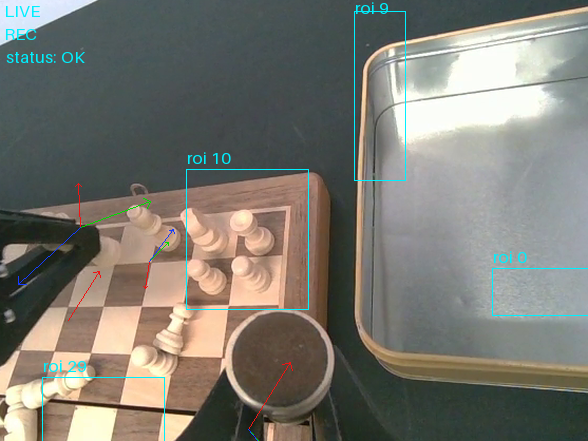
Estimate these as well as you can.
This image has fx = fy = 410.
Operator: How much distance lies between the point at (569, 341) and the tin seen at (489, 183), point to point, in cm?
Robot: approx. 9.5 cm
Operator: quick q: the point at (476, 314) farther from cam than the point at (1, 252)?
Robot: yes
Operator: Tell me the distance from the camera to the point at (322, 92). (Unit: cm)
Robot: approx. 32.7 cm
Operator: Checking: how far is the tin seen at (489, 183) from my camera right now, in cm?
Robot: approx. 25.2 cm
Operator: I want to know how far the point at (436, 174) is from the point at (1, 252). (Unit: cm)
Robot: approx. 23.5 cm
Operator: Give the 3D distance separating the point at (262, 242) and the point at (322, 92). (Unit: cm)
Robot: approx. 14.9 cm
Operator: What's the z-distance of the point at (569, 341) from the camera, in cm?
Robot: approx. 20.4 cm
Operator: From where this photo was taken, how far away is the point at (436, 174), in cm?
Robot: approx. 26.4 cm
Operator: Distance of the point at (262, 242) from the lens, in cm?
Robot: approx. 23.9 cm
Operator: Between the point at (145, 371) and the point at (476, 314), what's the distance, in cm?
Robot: approx. 18.7 cm
